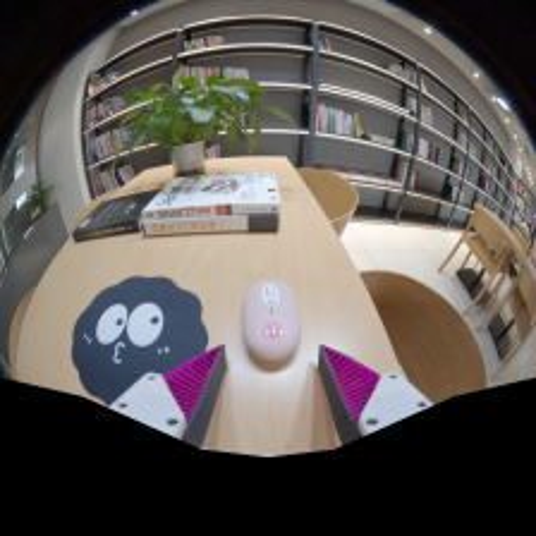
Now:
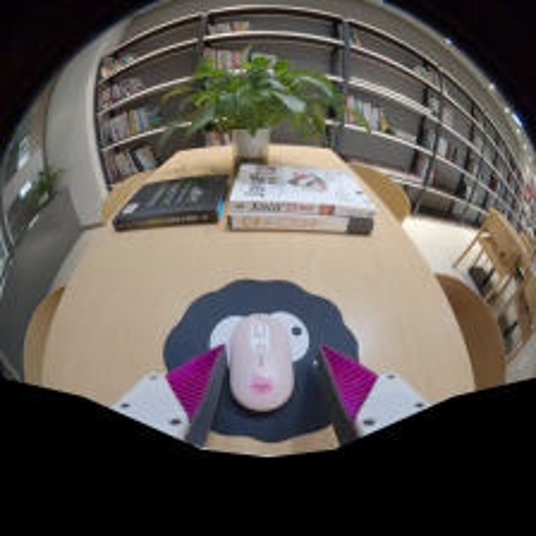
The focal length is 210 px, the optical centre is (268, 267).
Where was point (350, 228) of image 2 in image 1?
[252, 226]
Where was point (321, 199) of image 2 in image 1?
[221, 200]
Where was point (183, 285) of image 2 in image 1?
[98, 282]
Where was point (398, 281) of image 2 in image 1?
[293, 277]
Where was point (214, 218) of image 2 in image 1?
[136, 228]
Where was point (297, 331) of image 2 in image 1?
[155, 320]
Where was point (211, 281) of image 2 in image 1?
[116, 278]
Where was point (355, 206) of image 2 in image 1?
[255, 203]
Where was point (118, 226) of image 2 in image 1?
[76, 238]
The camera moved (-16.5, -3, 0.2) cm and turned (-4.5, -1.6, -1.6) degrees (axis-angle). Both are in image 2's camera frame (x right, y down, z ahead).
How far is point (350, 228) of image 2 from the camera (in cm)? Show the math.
Match in image 1: (252, 226)
Lens distortion: too large to triangulate
Depth ≈ 35.8 cm
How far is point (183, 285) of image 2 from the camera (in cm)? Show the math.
Match in image 1: (98, 282)
Lens distortion: too large to triangulate
Depth ≈ 27.4 cm
